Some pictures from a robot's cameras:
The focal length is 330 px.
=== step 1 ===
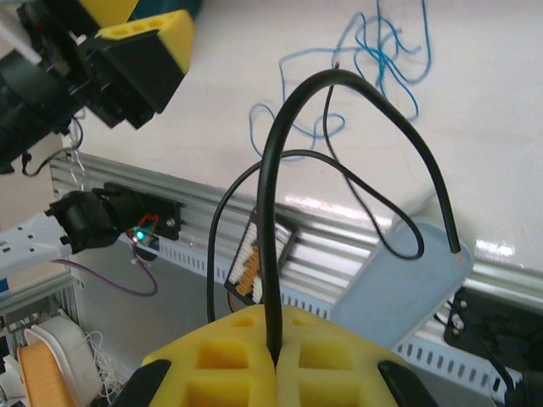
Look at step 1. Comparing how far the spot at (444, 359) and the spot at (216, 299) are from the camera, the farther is the spot at (216, 299).
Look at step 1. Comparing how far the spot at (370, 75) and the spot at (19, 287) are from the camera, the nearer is the spot at (370, 75).
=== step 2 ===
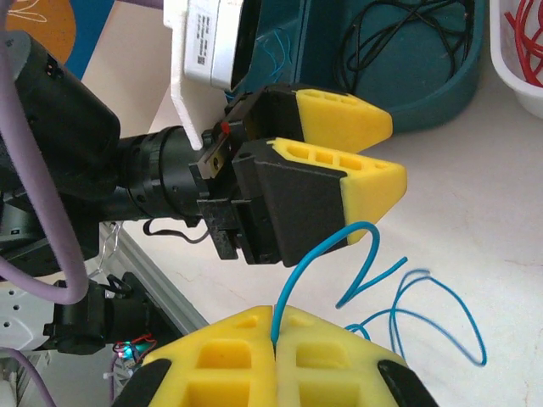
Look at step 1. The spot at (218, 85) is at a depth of 448mm.
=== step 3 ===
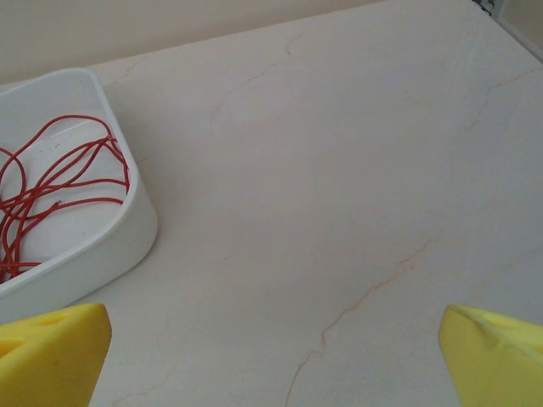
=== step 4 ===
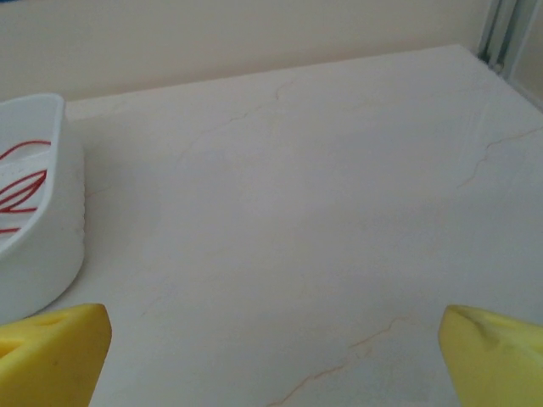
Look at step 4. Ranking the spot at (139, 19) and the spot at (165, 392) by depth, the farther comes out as the spot at (139, 19).
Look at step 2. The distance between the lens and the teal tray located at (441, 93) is 240mm.
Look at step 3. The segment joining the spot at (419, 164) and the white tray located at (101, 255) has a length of 257mm.
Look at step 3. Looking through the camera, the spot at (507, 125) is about 293mm away.
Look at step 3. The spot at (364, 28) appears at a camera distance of 421mm.
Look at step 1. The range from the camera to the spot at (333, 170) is 389mm.
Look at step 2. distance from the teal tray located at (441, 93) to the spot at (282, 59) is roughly 267mm
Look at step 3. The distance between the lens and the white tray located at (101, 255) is 223mm.
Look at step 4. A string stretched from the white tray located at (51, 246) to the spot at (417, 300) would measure 221mm.
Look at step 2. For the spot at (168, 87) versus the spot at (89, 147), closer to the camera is the spot at (89, 147).
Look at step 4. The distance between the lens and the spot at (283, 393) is 166mm.
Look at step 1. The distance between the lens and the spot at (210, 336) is 73mm.
